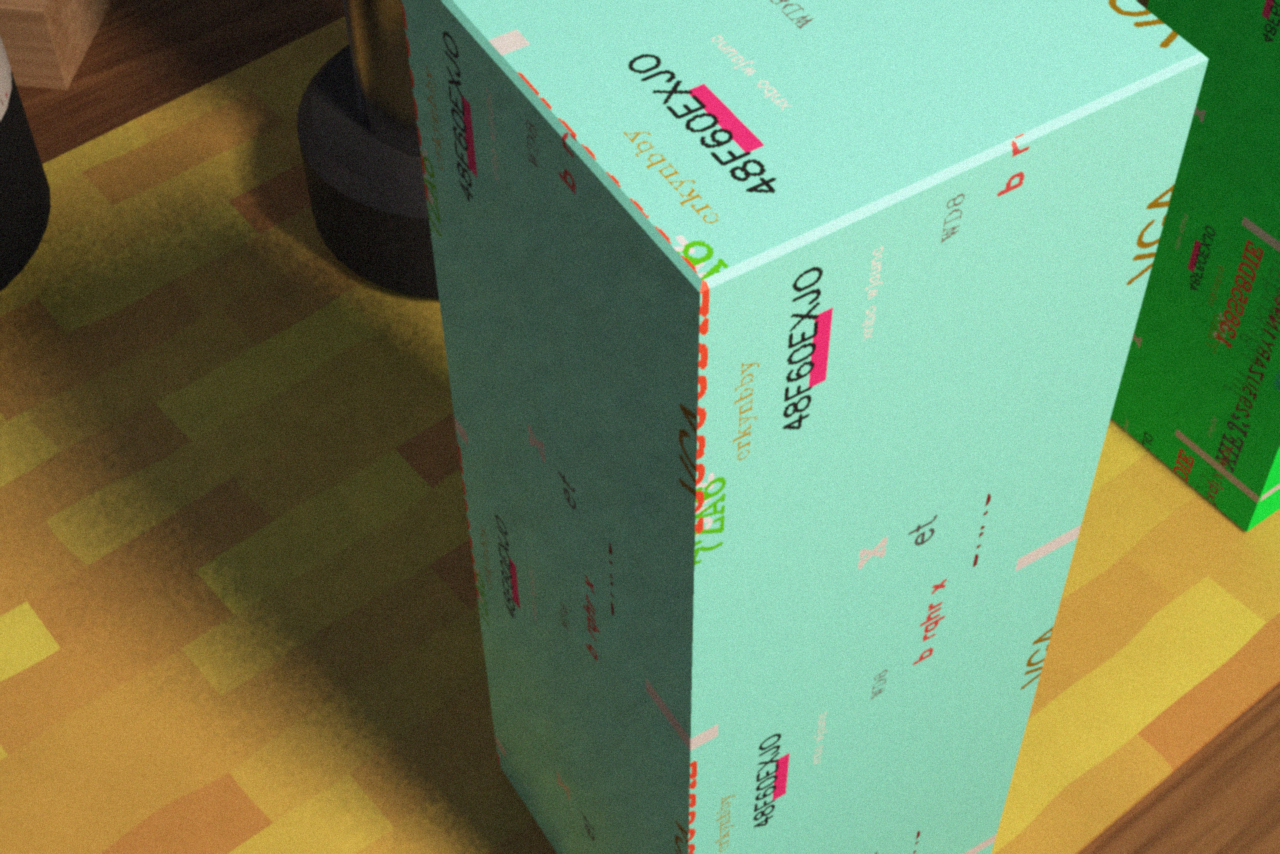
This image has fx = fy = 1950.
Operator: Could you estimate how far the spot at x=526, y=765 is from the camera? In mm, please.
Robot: Maybe 376 millimeters.
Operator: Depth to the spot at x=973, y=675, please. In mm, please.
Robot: I'd estimate 316 millimeters.
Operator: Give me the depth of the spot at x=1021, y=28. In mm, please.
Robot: Looks like 232 millimeters.
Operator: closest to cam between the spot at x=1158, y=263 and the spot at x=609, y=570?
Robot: Looks like the spot at x=609, y=570.
